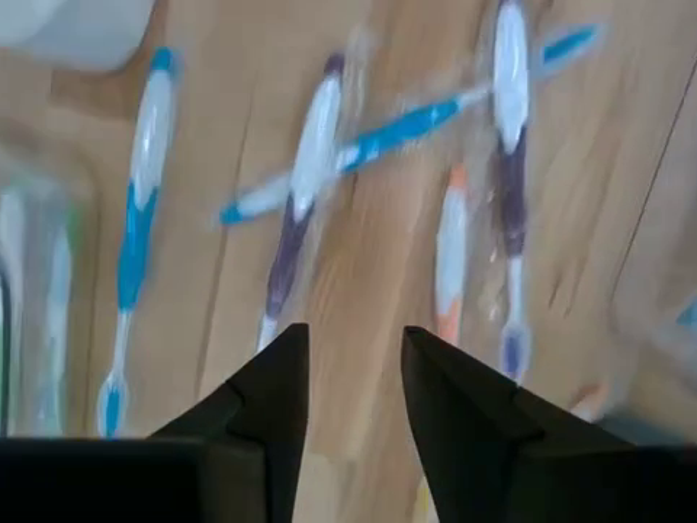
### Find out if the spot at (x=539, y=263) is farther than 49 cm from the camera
No

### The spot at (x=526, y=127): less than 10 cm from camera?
No

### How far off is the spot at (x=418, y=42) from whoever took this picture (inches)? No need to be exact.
8 in

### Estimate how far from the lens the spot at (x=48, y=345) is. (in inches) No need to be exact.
8 in

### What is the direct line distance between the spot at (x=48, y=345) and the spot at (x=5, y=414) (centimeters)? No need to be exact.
4 cm

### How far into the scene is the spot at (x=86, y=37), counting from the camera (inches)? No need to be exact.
8 in

